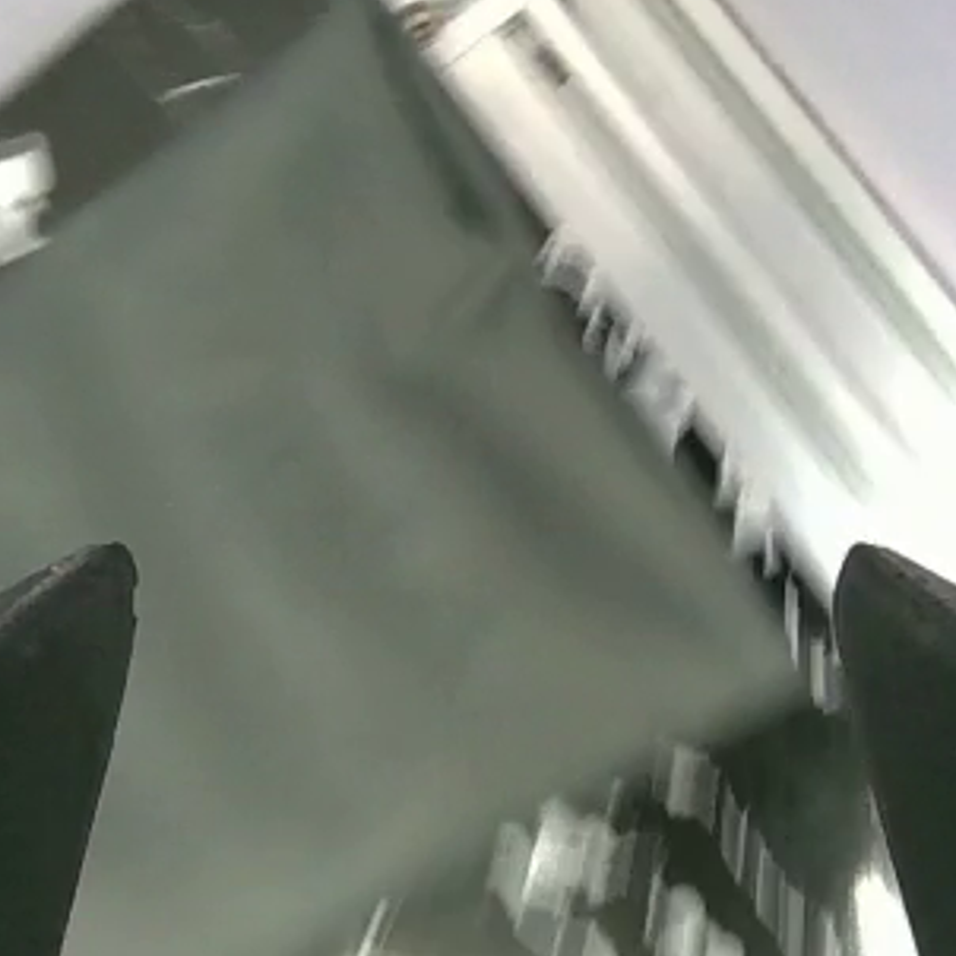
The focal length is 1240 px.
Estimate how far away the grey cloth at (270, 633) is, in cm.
32.8
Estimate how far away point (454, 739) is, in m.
0.31
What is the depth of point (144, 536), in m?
0.33
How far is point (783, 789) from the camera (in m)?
0.30
